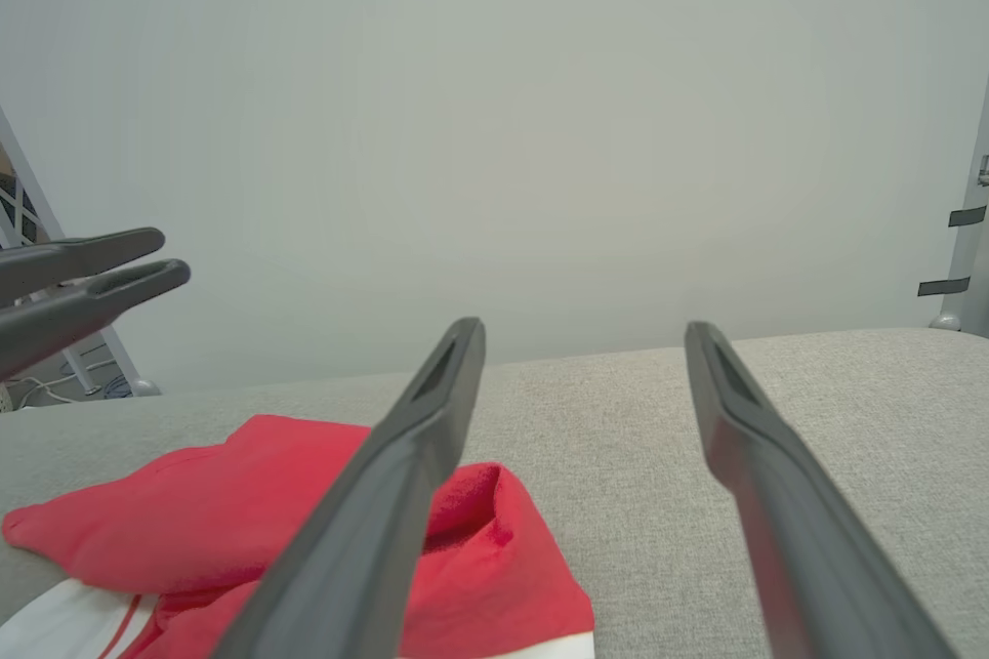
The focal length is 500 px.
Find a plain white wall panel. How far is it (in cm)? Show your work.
Location: (527, 127)
Edge pixels: (25, 155), (977, 155)
Span in the image = 977 − 25 = 952 px
Actual span ≈ 119.6 cm
Distance = focal length × actual span ÷ span in the image = 500 × 119.6 ÷ 952 = 62.8 cm
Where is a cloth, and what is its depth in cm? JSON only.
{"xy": [200, 516], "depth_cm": 25.2}
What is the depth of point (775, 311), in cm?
67.5
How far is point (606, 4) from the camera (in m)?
0.530
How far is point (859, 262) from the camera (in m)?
0.643
